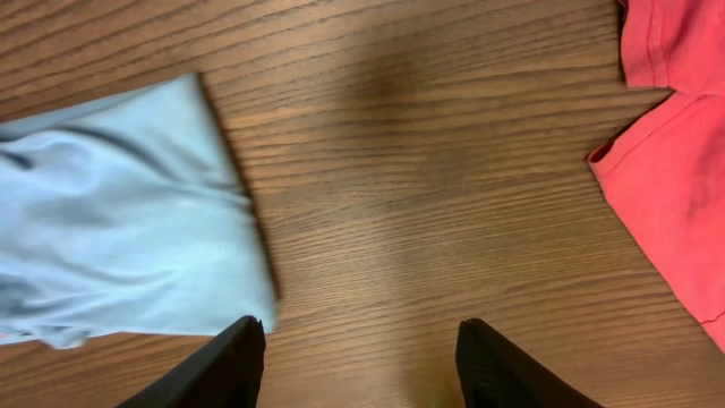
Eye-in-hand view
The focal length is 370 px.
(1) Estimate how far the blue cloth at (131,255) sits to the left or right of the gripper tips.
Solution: Probably 165 mm left.
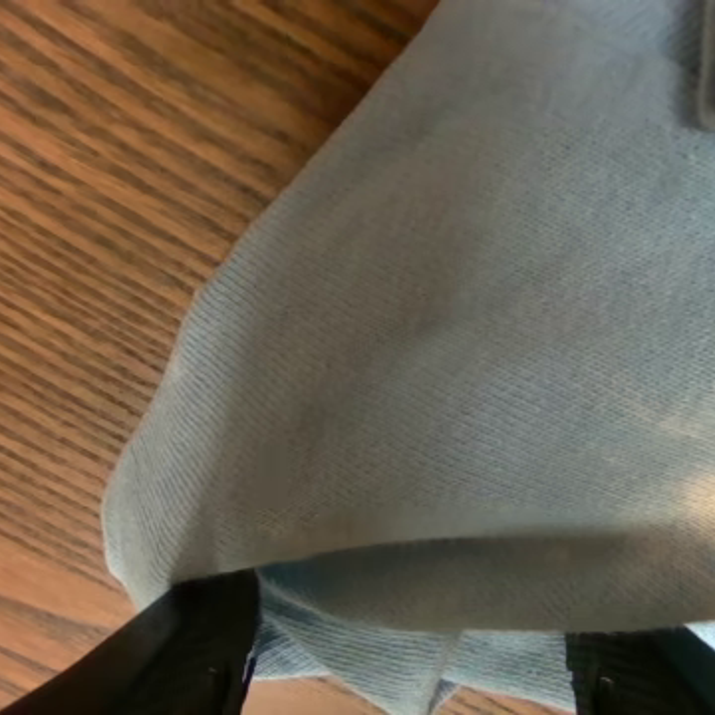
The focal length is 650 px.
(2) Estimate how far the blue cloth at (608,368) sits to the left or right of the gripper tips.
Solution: Probably 25 mm right.
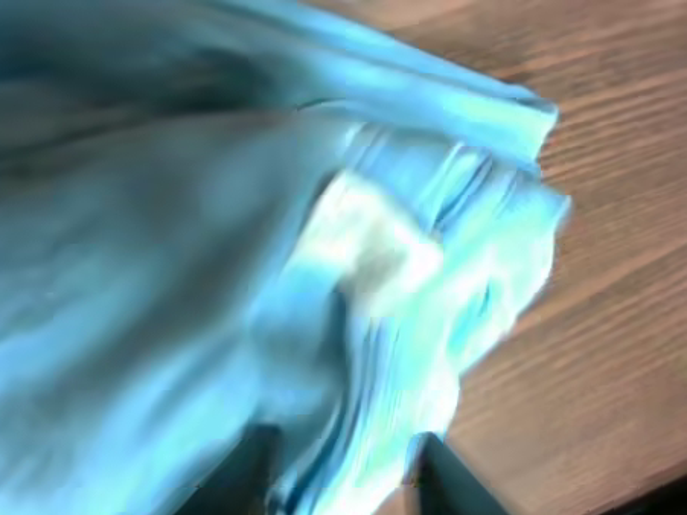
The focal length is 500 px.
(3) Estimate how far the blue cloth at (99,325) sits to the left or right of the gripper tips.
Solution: Probably 56 mm left.
